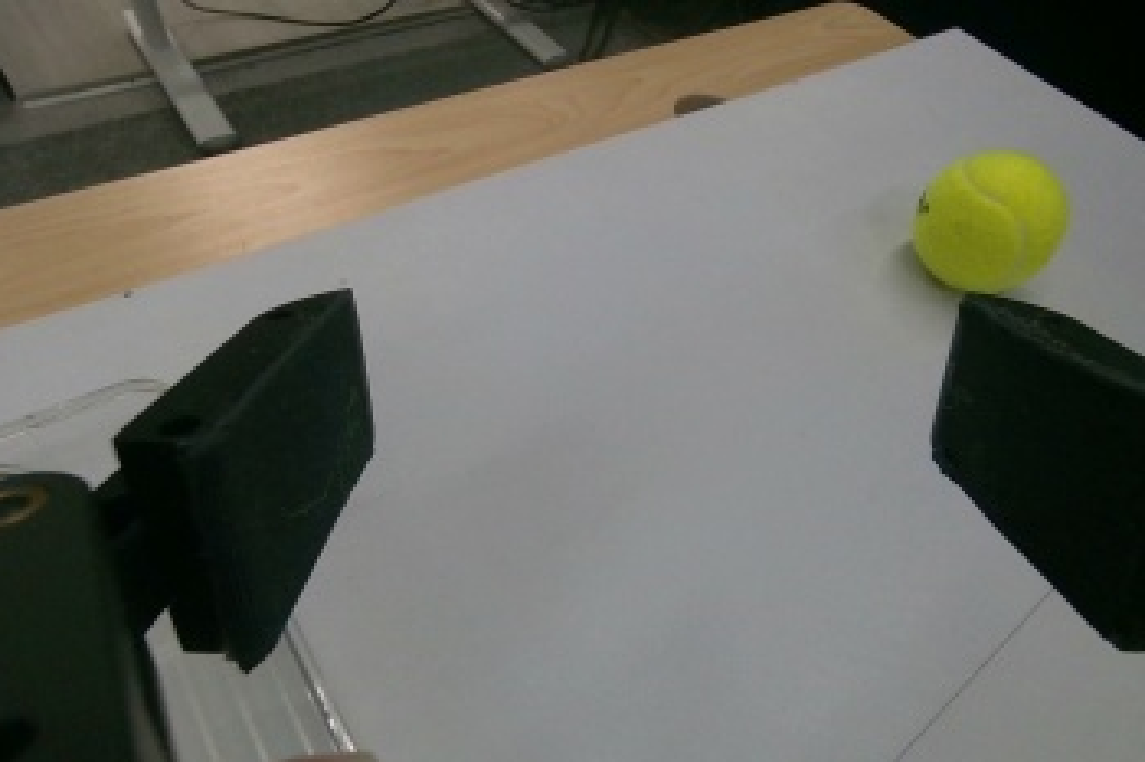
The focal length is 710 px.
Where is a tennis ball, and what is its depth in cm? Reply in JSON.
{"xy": [992, 220], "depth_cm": 31.7}
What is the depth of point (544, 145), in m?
0.422
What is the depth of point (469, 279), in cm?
31.3
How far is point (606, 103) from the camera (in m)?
0.460
